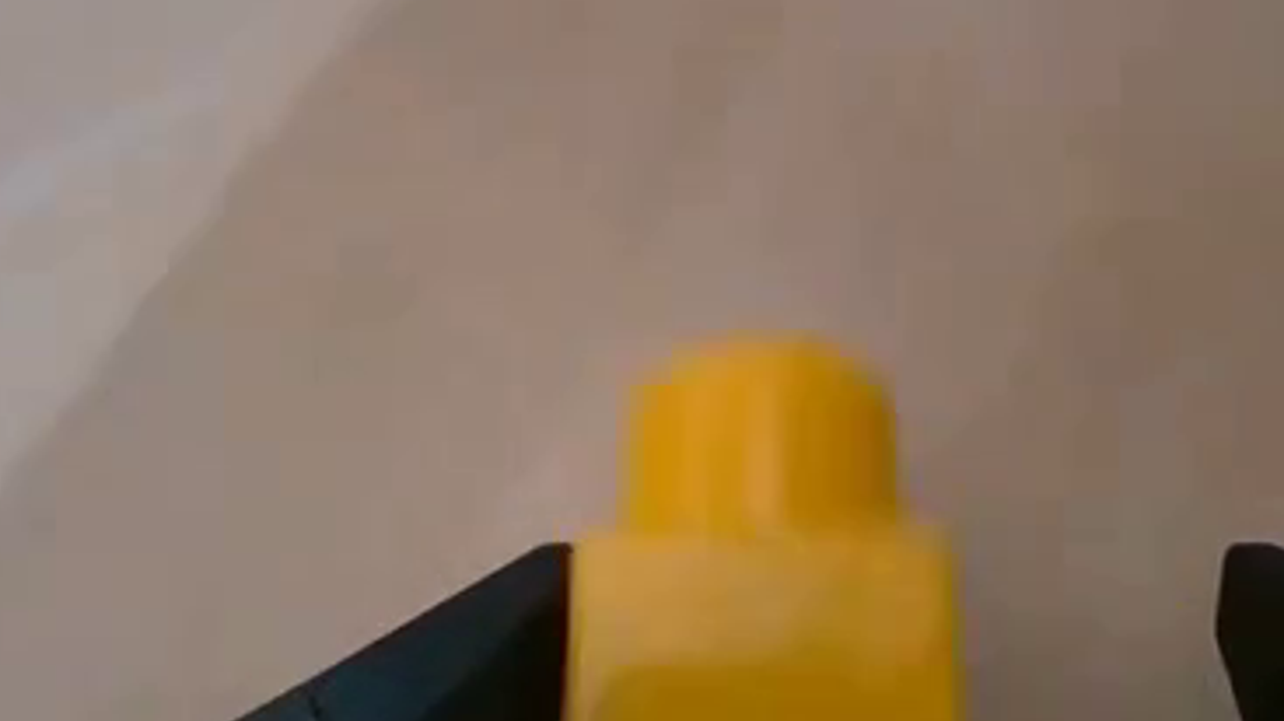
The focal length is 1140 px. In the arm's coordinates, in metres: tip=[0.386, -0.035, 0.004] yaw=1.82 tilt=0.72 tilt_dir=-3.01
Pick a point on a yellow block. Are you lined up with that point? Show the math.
Yellow block: pixel (757, 694)
Going straight down, the gripper lands at: (898, 609)
Gap right in the image ≈ -0.015 m
Gap up in the image ≈ -0.011 m
Image right, in the arm's axes = (cos(yaw), sin(yaw)) = (cos(1.82), sin(1.82)) = (-0.247, 0.969)
Image up, in the arm's axes = (-sin(yaw), cos(yaw)) = (-0.969, -0.247)
Move = gap right · image right + gap up · image up = -0.015 · (-0.247, 0.969) + (-0.011) · (-0.969, -0.247) = (0.014, -0.012) m
Goal = tip + move = (0.386, -0.035) + (0.014, -0.012) = (0.400, -0.047) m
Distance to move = √(0.014² + (-0.012)²) = 0.018 m
Lined up (within 0.02 m)? 0.018 < 0.02, so yes
